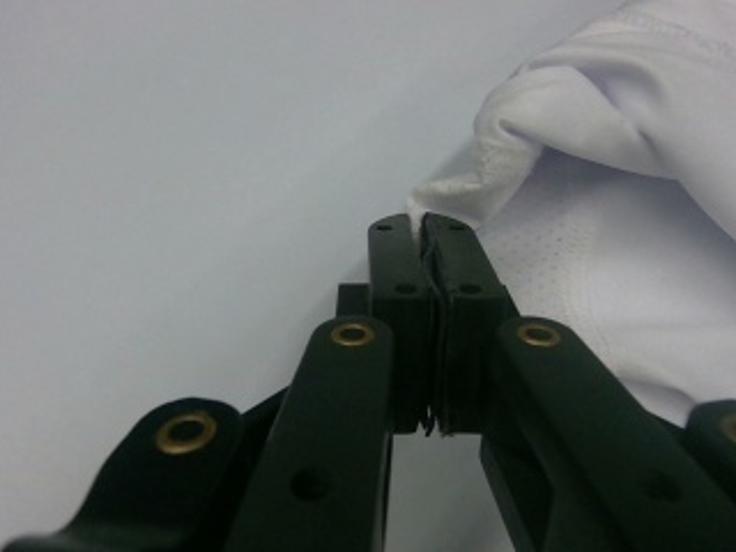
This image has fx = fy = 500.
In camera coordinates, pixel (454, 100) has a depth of 15 centimetres.
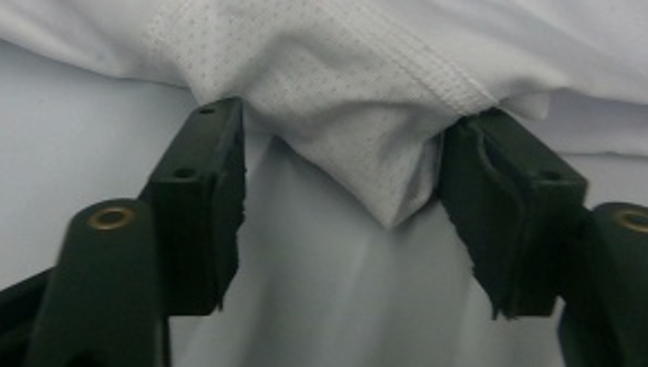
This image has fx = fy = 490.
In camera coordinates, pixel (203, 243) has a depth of 8 centimetres.
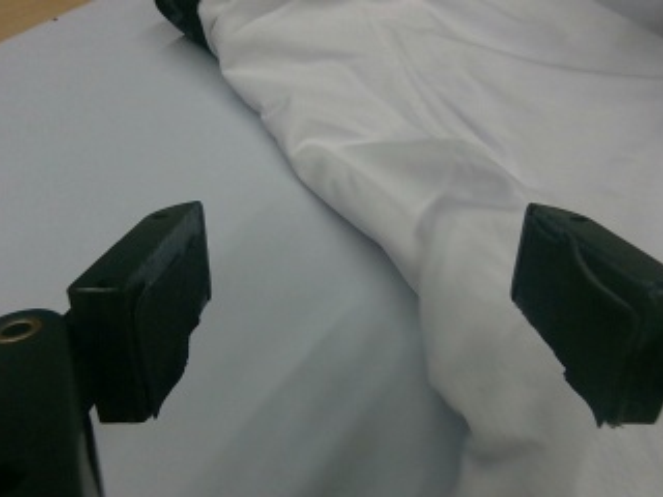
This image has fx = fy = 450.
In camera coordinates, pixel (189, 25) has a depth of 21 centimetres.
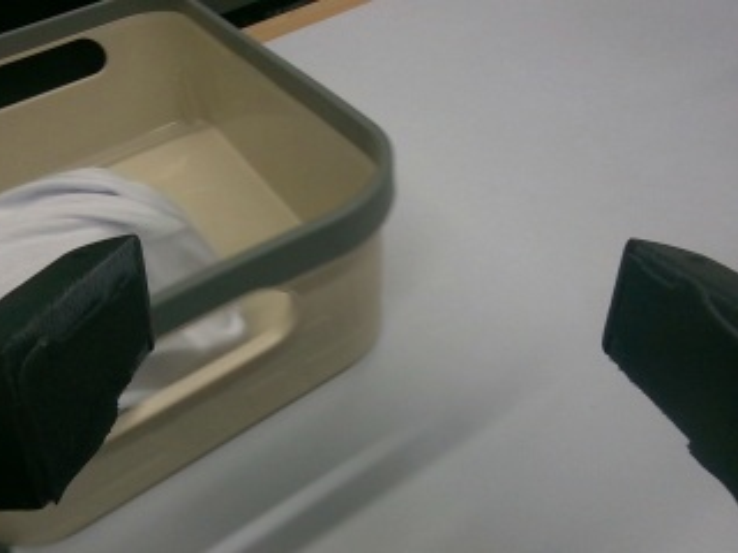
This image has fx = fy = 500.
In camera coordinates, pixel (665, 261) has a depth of 8 centimetres.
